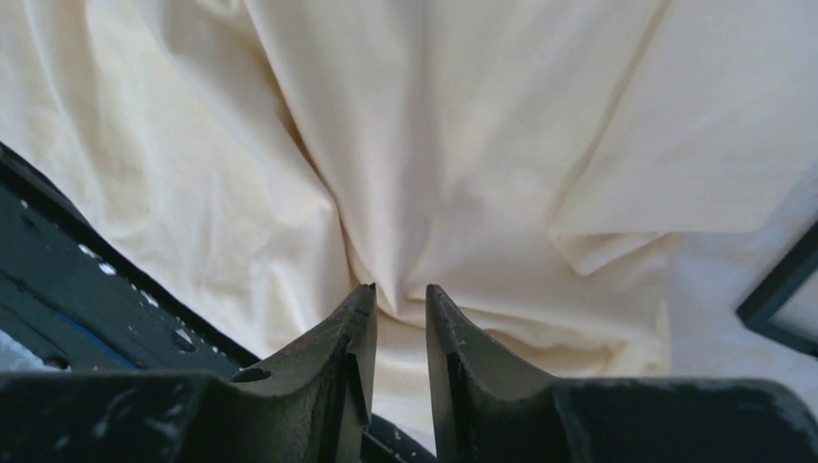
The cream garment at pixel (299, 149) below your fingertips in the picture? no
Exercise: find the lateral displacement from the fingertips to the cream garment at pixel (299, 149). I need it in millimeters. 43 millimeters to the left
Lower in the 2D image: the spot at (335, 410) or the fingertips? the spot at (335, 410)
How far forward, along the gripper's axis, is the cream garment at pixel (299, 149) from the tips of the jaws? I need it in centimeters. ~6.4 centimeters
